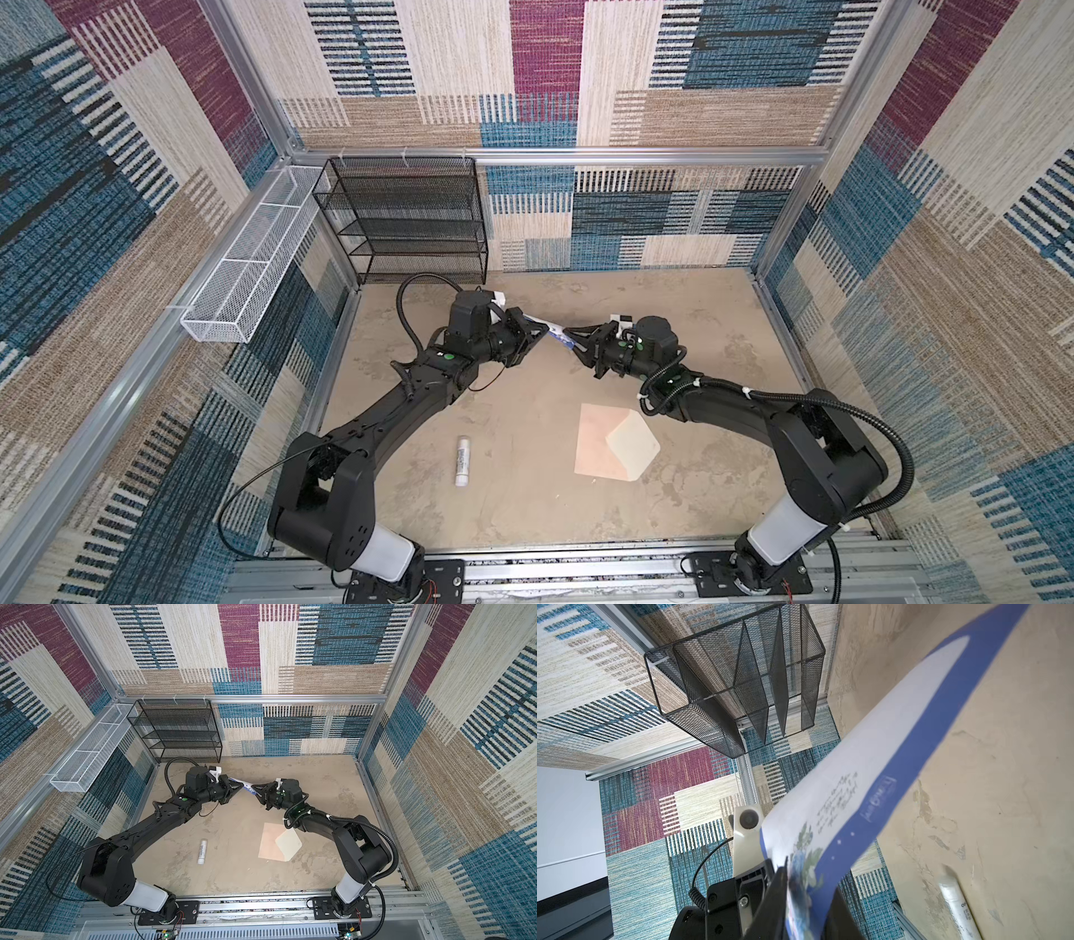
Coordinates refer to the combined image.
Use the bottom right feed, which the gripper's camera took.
[request] Is the camera more than 40 cm away from the surface at x=805, y=765?
[reply] yes
[request] Distance of the surface at x=1023, y=817 from the lens? (Unit: cm) Round it.
[reply] The depth is 17 cm.
[request] What's the distance from my viewpoint to the surface at x=637, y=771? (Unit: cm) Round it.
[reply] 74 cm from the camera.
[request] Looking at this photo, what's the depth of the surface at x=823, y=857? (Unit: cm) Round it.
[reply] 8 cm or so.
[request] What's the distance to the surface at x=785, y=745 from the camera position? (Unit: cm) Round it.
[reply] Estimated at 75 cm.
[request] From the viewpoint of this shot, is the surface at x=615, y=886 under 30 cm away?
[reply] no
[request] What's the camera depth reading for the surface at x=735, y=803? (Unit: cm) Round it.
[reply] Around 71 cm.
[request] Can you measure the surface at x=637, y=771 to the surface at x=823, y=857? (Unit: cm) Round it.
[reply] It comes to 93 cm.
